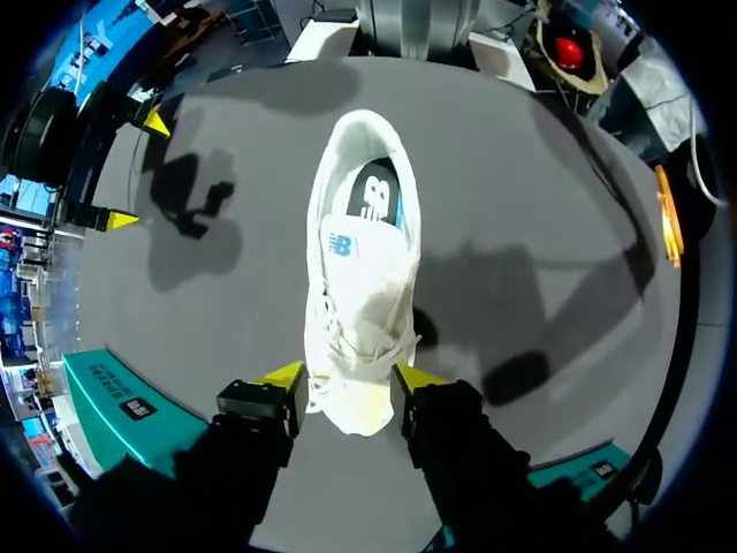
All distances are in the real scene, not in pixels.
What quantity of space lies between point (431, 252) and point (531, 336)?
16.4 cm

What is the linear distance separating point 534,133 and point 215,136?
49.4 centimetres

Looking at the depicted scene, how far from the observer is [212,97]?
307 millimetres

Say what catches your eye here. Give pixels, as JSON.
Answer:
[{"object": "shoe", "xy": [359, 265]}]

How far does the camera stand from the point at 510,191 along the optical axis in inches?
9.68

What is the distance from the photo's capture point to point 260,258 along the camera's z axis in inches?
10.80

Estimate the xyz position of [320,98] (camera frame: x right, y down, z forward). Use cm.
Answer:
(-5.6, -25.4, 28.0)

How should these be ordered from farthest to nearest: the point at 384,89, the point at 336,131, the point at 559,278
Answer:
1. the point at 384,89
2. the point at 559,278
3. the point at 336,131

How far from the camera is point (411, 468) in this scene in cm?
23.8

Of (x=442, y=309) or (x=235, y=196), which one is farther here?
(x=235, y=196)

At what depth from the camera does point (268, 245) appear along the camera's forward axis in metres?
0.274

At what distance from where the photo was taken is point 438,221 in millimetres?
254

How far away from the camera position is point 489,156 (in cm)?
25.1

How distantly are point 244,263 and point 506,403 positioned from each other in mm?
369

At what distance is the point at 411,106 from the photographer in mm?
265

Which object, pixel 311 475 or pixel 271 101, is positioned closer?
pixel 311 475

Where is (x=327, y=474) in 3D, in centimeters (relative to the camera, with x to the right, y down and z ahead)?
(-4.4, 27.0, 24.8)

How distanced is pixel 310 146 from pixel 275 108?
0.106 meters
